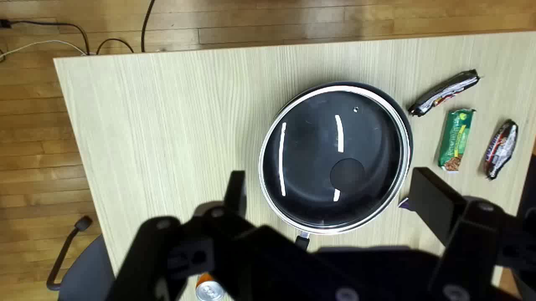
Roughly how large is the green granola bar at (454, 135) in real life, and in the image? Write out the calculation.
Real size ≈ 12.6 cm
Opposite edges: (446, 170), (462, 109)
Apparent size = √((462 - 446)² + (170 - 109)²) = 63 px
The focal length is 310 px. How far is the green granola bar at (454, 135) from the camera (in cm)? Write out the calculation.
Distance from the camera = focal length · real size / apparent size = 310 · 12.6 / 63 = 62.0 cm
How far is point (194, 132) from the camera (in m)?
0.567
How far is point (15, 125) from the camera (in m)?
1.238
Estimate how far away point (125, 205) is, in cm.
60.2
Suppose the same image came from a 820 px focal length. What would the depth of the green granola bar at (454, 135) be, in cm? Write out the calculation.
Distance from the camera = focal length · real size / apparent size = 820 · 12.6 / 63 = 164.0 cm
